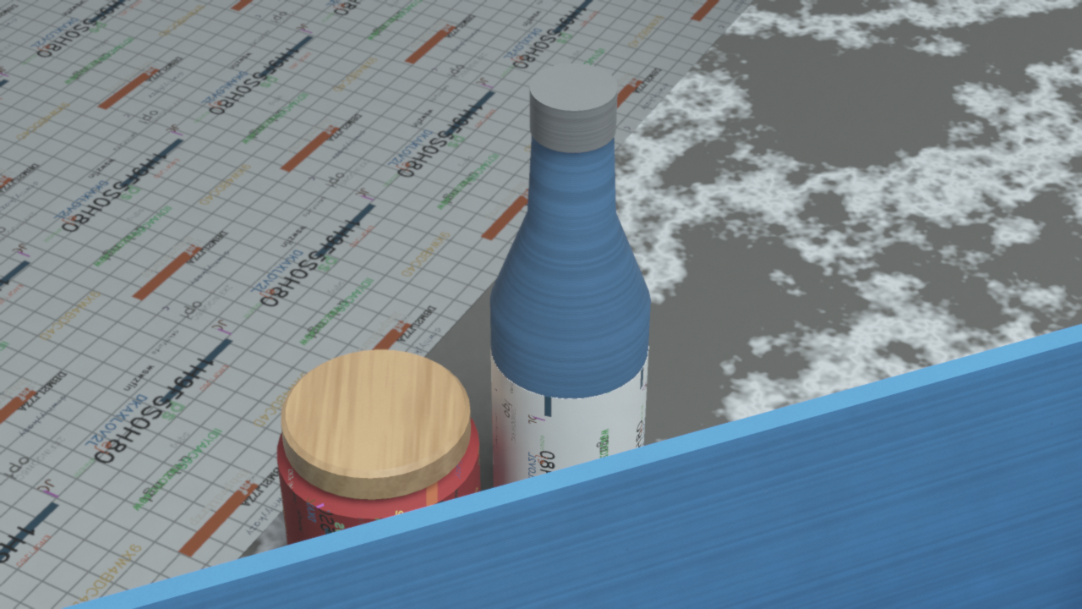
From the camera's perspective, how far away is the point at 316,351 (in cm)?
213.7

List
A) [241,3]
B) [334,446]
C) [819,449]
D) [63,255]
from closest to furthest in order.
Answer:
[819,449], [334,446], [63,255], [241,3]

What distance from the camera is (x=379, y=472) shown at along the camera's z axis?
0.674 m

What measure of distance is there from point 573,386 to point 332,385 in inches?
3.97

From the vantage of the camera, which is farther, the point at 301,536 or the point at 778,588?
the point at 301,536

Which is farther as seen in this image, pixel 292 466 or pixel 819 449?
pixel 292 466

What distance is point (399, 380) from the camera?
713mm

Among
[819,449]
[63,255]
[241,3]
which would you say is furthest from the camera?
[241,3]

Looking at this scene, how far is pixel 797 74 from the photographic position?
1064 millimetres

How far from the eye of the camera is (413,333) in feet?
7.095

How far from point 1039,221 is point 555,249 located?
15.67 inches

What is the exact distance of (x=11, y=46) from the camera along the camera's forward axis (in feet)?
8.745

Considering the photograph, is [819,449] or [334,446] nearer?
[819,449]

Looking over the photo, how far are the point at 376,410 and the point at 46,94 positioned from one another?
1.998 meters

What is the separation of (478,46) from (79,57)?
0.575m

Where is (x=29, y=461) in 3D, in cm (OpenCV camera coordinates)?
(-55.7, 17.1, 199.4)

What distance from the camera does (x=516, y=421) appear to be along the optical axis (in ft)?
2.271

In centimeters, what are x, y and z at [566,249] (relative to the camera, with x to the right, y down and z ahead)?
(0.9, -1.9, 64.7)

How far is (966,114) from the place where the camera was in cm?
103.1

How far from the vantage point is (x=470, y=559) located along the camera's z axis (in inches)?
19.44

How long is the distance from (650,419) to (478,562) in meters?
0.347

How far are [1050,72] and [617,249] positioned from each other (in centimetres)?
50.4

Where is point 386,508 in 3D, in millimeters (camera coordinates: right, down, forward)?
(-58, 76, 683)
